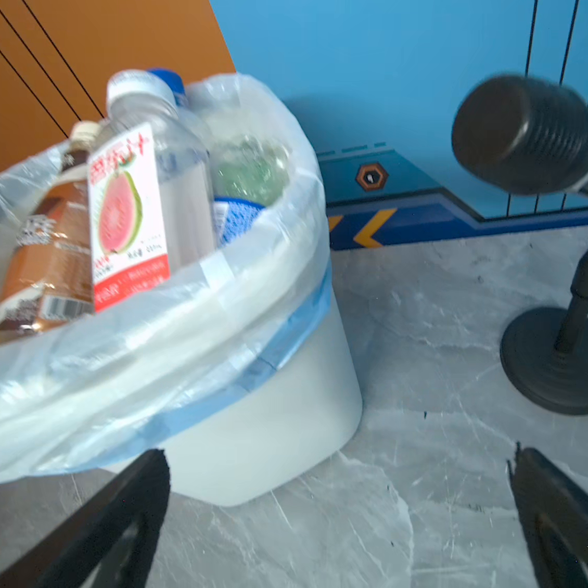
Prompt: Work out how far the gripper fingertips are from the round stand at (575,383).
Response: About 35.2 centimeters.

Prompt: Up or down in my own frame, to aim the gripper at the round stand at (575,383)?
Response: Down.

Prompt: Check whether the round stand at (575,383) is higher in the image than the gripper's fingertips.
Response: Yes.

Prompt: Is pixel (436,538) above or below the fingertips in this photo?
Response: Below.

